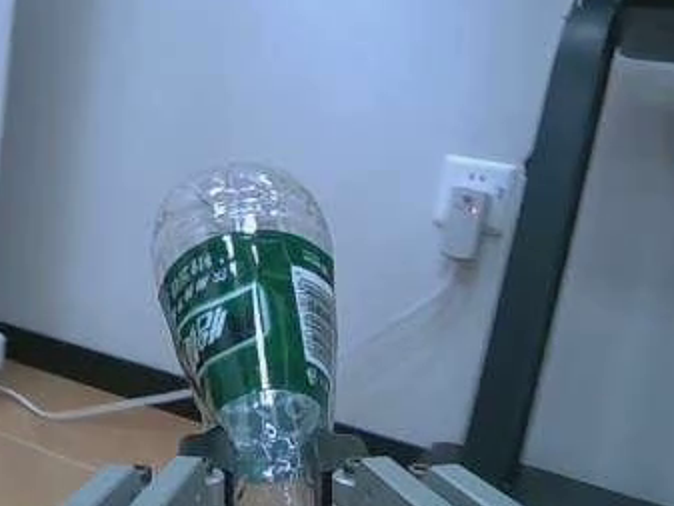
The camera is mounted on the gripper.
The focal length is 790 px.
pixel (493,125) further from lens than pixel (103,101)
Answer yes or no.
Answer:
no
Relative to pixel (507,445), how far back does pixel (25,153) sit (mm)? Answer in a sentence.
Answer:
The camera's distance to pixel (25,153) is greater than its distance to pixel (507,445) by 506 mm.
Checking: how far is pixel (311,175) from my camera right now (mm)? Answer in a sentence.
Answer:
Looking through the camera, pixel (311,175) is about 1049 mm away.
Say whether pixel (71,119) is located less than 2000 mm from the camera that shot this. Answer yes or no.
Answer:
yes
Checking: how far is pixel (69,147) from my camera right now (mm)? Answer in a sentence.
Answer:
In camera coordinates, pixel (69,147) has a depth of 1179 mm.
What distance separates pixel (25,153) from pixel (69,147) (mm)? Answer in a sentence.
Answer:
The distance separating pixel (25,153) and pixel (69,147) is roughly 87 mm.
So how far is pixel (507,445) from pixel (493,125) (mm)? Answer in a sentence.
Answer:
A string stretched from pixel (507,445) to pixel (493,125) would measure 434 mm.
